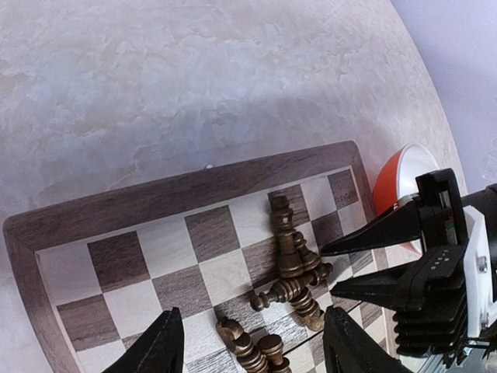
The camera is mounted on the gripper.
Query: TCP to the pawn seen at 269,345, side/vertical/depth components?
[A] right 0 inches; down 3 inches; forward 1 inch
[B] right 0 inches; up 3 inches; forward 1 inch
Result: [A]
